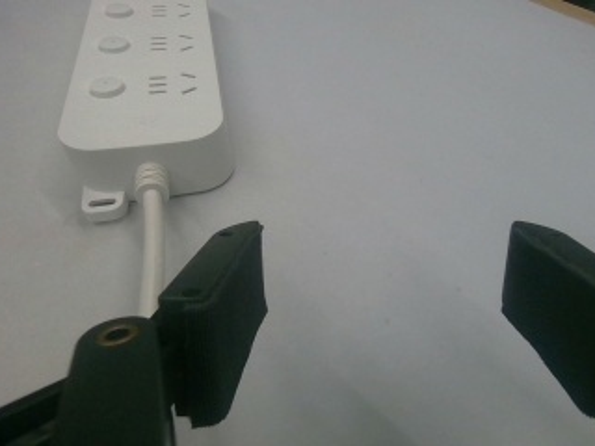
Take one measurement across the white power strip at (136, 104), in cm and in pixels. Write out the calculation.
Physical size ≈ 6.7 cm
Edges: (63, 117), (218, 90)
Apparent size = √((218 − 63)² + (117 − 90)²) = 157 px
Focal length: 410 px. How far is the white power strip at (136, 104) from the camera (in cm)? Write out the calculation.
Depth = focal length × physical size / apparent size = 410 × 6.7 / 157 = 17.5 cm
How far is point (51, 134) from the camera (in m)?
0.21
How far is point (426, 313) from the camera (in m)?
0.16
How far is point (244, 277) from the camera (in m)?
0.08
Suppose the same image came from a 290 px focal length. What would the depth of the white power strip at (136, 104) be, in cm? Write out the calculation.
Depth = focal length × physical size / apparent size = 290 × 6.7 / 157 = 12.4 cm
